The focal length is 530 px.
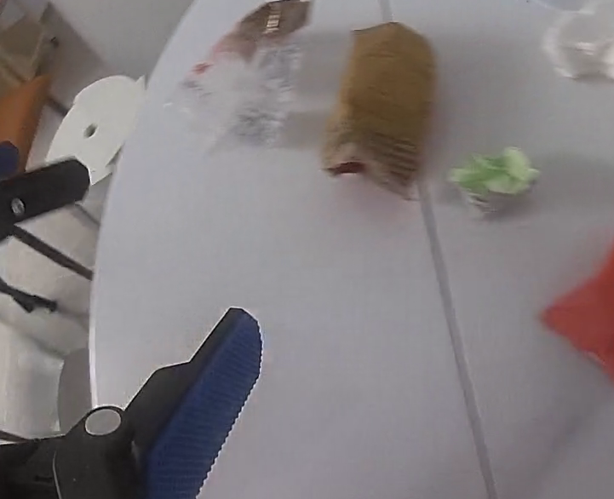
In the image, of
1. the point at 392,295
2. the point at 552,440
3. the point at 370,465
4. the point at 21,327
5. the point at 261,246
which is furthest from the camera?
the point at 21,327

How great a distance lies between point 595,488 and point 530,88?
0.713 feet

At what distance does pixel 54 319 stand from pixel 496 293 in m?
1.568

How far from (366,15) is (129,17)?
1.109 metres

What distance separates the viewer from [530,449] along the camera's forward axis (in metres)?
0.207

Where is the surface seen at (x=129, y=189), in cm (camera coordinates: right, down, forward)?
(-13.5, -4.0, 38.0)

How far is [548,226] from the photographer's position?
0.239 meters

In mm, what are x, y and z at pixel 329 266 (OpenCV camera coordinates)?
(12, 9, 283)

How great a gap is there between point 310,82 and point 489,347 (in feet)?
0.689

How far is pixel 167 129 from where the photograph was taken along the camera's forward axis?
386 mm

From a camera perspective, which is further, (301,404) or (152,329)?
(152,329)

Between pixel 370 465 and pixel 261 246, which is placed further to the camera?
pixel 261 246

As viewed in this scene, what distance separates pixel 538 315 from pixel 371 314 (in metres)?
0.083

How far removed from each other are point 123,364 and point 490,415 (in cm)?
22.5

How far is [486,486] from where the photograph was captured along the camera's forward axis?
0.210 meters

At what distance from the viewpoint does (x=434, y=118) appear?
289mm

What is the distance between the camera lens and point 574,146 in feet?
0.808

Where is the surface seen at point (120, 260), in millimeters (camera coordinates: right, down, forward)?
(-133, 11, 356)

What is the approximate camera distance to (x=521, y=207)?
249 mm

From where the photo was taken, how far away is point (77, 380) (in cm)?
138.5

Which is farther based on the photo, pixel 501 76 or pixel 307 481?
pixel 501 76

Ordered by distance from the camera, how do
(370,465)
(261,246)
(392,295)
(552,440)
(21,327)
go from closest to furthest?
1. (552,440)
2. (370,465)
3. (392,295)
4. (261,246)
5. (21,327)

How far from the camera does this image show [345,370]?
259 mm
